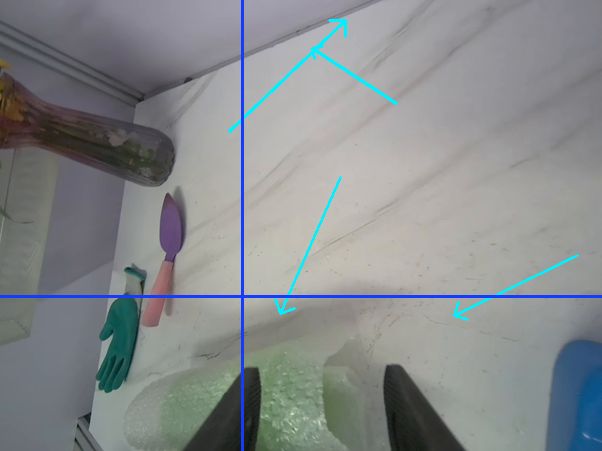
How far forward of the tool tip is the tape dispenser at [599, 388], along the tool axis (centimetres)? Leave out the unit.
3.4
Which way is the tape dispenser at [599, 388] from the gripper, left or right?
right
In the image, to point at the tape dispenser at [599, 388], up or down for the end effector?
down
